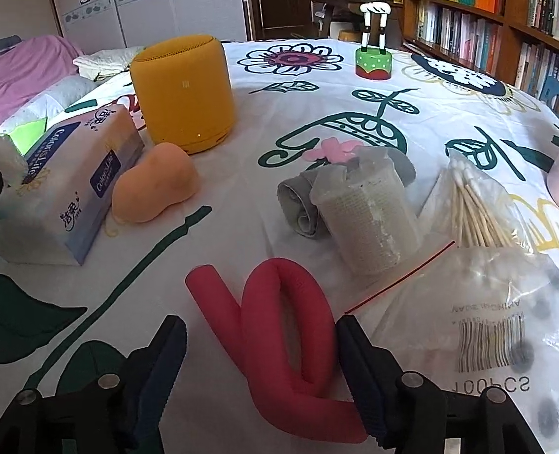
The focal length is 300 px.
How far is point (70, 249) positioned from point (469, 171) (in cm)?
23.2

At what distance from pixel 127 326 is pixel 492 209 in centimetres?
19.6

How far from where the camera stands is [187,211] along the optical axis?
0.586 feet

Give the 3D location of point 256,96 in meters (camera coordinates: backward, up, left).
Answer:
(-0.284, 0.131, 0.022)

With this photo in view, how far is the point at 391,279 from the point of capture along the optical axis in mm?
129

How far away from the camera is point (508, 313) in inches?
3.90

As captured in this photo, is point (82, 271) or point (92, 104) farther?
point (92, 104)

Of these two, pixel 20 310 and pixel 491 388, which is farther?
pixel 20 310

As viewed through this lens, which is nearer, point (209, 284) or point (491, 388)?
point (491, 388)

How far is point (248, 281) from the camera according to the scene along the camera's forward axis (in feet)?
0.392

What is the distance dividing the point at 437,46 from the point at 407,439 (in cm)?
157.1

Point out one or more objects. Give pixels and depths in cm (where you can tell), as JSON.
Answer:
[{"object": "tissue pack", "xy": [73, 190], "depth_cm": 14.7}, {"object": "rolled grey cloth", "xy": [301, 200], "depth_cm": 15.3}, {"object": "wrapped white gauze roll", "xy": [368, 215], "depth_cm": 11.5}, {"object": "looped red foam tube", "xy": [285, 328]}, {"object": "orange sponge", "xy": [152, 190], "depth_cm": 16.0}, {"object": "yellow speaker", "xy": [184, 91], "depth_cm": 18.0}]

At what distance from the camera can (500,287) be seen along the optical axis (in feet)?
0.359

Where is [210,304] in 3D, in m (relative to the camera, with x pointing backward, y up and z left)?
(-0.115, -0.030, 0.027)

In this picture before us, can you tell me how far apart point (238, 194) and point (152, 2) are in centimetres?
366.0

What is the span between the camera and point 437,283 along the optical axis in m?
0.121

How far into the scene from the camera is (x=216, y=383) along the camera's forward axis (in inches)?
4.35

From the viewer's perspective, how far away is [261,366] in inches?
3.71
